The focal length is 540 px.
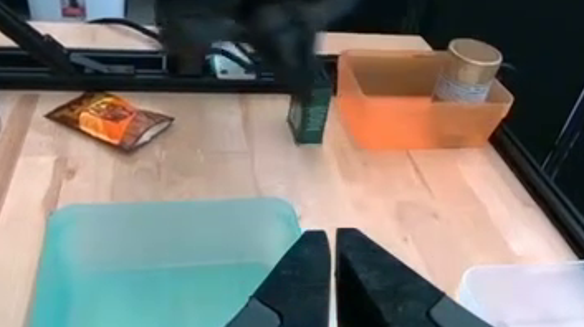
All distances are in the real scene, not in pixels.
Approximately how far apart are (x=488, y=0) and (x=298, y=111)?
0.941 m

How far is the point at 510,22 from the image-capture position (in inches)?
53.91

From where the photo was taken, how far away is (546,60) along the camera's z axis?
4.749 ft

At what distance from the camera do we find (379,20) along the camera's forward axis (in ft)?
4.639

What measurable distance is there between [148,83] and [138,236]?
27.6cm

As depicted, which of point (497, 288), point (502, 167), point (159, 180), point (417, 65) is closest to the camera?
point (497, 288)

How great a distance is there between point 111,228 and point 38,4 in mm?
1881

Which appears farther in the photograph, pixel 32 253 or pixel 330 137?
pixel 330 137

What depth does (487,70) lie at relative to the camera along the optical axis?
0.585 metres

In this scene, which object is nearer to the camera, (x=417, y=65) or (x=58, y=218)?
(x=58, y=218)

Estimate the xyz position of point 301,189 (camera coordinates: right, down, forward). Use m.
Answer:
(0.009, 0.026, 0.551)

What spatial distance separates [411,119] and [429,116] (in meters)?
0.021

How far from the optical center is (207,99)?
2.167 ft

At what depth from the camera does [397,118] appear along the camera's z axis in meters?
0.596

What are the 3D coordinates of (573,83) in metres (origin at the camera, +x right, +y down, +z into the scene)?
(0.781, -0.224, 1.501)

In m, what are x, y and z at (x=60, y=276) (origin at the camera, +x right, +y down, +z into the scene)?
(-0.172, 0.084, 0.392)

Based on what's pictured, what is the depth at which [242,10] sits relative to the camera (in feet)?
1.181

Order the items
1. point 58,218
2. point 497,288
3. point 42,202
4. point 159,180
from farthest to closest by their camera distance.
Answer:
point 159,180, point 42,202, point 497,288, point 58,218

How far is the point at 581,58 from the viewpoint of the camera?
1.451 meters

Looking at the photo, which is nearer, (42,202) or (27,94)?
(42,202)

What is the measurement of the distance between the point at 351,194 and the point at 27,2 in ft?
6.986

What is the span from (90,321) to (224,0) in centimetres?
25.5

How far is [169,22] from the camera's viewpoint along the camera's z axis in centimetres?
32.8
